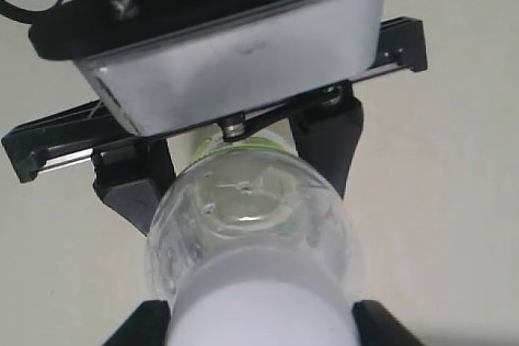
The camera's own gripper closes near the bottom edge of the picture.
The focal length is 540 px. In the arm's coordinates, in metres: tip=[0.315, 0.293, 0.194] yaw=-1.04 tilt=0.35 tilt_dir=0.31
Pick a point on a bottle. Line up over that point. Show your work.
Bottle: at (253, 251)
Where the gripper would land: (262, 342)
Gap right in the picture: about -0.003 m
Gap up in the picture: about 0.021 m
Picture right, in the arm's axes = (cos(yaw), sin(yaw)) = (cos(-1.04), sin(-1.04)) = (0.506, -0.862)
Picture up, in the arm's axes = (-sin(yaw), cos(yaw)) = (0.862, 0.506)
Move = gap right * picture right + gap up * picture up = -0.003 * (0.506, -0.862) + 0.021 * (0.862, 0.506) = (0.017, 0.013) m
New position = tip + move = (0.315, 0.293) + (0.017, 0.013) = (0.332, 0.306) m
Distance to move = sqrt(0.017^2 + 0.013^2) = 0.021 m
Lined up to begin with (within 0.02 m)? 0.021 >= 0.02, so no
